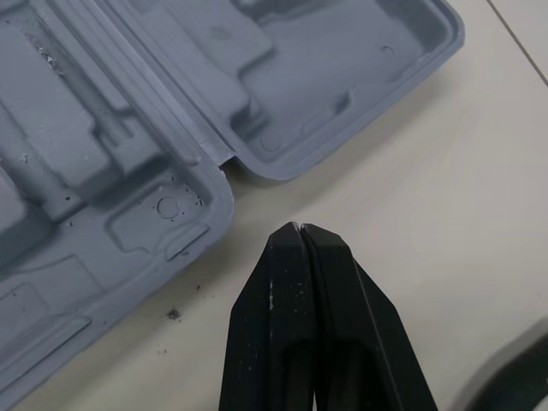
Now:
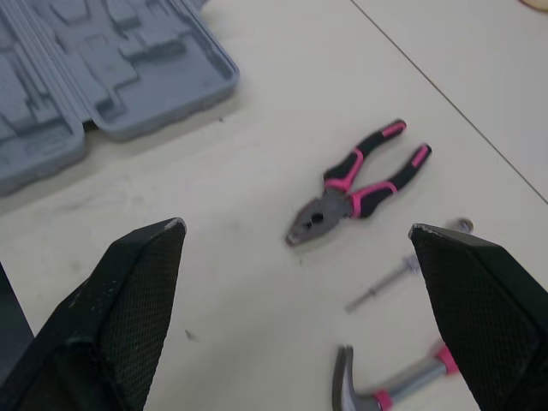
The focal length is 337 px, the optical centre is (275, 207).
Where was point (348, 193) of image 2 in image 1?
out of view
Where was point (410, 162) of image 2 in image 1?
out of view
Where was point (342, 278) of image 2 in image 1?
out of view
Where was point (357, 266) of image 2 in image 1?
out of view
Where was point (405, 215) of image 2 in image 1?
out of view
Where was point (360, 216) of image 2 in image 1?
out of view
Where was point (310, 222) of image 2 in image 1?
out of view
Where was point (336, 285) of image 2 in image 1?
out of view
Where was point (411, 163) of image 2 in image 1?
out of view
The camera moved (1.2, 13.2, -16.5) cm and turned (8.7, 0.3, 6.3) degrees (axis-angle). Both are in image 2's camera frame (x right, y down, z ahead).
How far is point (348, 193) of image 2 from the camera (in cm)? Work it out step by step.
Same point in image 1: out of view, so can't triangulate
Depth by eye ≈ 26.2 cm
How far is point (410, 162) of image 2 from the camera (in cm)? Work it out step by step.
Same point in image 1: out of view, so can't triangulate
Depth by eye ≈ 27.6 cm
